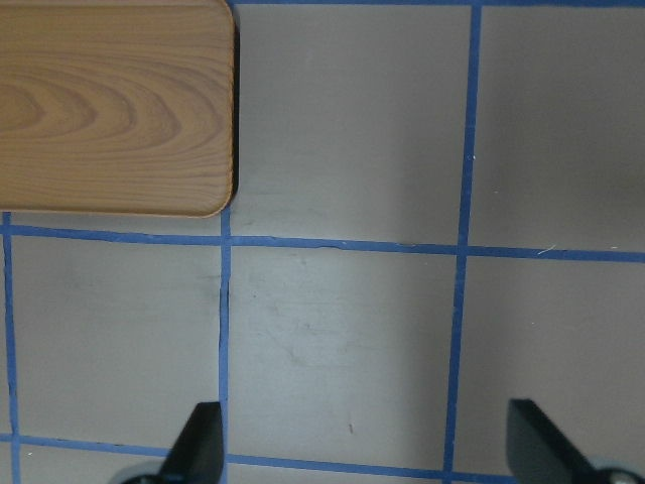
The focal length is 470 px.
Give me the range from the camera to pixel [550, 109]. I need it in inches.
17.6
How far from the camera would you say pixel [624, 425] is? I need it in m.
0.470
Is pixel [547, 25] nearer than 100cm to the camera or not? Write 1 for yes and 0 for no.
1
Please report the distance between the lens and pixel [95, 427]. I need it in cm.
51.7
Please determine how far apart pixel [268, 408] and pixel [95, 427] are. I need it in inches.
7.8
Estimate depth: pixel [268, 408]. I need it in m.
0.499
